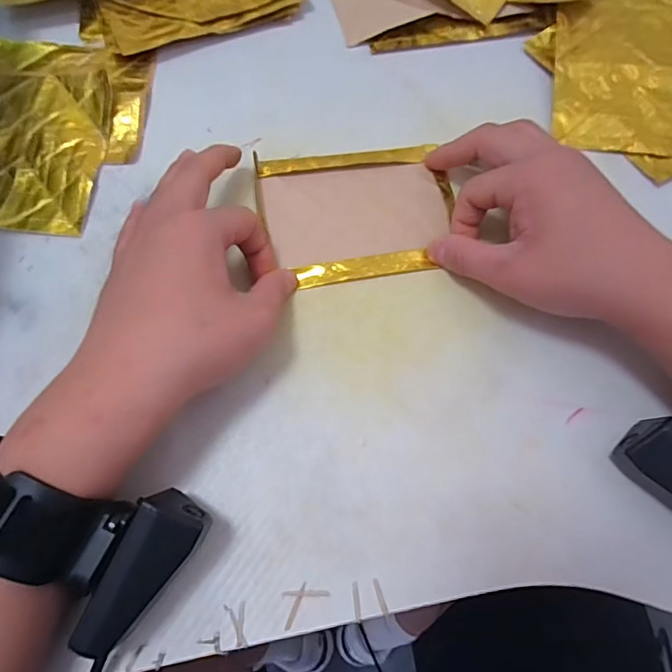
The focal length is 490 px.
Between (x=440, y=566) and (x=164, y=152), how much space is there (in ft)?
1.036

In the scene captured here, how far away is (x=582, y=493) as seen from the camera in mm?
262

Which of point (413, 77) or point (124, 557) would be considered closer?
point (124, 557)

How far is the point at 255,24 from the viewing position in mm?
375

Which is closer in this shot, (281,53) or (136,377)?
(136,377)

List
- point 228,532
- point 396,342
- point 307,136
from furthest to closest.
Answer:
point 307,136 > point 396,342 > point 228,532

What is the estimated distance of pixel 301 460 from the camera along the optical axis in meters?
0.267

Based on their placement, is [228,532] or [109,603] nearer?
[109,603]

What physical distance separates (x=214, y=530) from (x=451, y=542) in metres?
0.124

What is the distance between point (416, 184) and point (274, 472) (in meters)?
0.209

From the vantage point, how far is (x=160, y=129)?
0.346 m

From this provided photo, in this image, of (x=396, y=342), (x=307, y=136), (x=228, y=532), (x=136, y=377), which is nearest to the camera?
(x=136, y=377)

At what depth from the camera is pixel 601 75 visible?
1.150 ft

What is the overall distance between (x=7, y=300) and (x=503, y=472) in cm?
31.0

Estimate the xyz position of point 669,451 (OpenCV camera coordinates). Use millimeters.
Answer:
(163, 57, 238)

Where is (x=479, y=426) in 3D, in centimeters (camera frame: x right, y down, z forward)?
(8.0, 5.0, 27.2)

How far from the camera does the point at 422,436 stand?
26.9 cm

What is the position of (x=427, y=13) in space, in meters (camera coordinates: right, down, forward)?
(0.070, -0.245, 0.370)

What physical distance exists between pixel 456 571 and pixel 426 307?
145 mm

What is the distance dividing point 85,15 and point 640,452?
0.489m

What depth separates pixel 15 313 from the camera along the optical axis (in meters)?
0.296

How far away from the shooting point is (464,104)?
0.359m

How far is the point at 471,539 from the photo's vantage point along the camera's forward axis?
252mm
